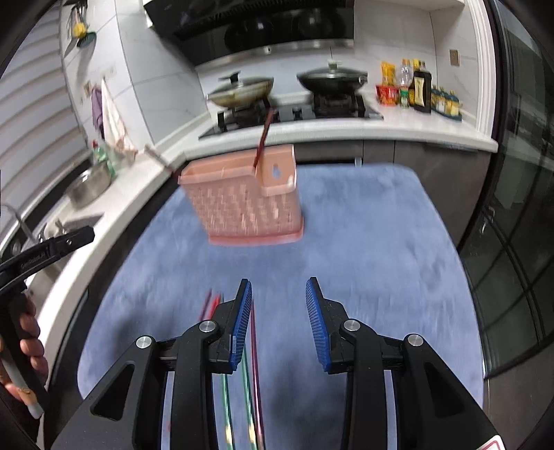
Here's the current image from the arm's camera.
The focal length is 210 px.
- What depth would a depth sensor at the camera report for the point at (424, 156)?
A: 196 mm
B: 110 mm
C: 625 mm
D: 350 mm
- C
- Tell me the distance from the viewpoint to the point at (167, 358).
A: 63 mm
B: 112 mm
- A
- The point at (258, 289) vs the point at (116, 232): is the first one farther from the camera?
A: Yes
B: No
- B
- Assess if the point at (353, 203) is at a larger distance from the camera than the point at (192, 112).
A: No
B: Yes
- A
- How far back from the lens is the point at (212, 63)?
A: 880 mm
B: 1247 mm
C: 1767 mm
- A
